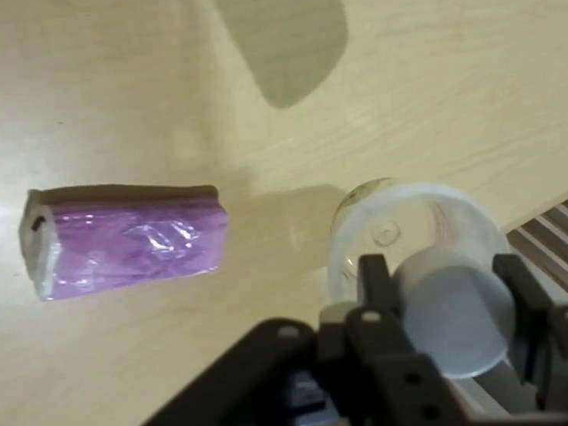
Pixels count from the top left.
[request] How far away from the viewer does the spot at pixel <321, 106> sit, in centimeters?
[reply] Approx. 40.8 cm
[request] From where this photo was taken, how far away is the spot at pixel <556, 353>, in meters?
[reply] Approx. 0.111 m
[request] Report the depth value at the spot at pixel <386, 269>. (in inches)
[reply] Approx. 6.0 in
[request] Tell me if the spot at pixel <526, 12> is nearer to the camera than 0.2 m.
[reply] No
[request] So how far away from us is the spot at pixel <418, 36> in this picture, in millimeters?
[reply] Approx. 422 mm
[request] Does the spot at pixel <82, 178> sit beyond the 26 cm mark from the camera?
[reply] Yes
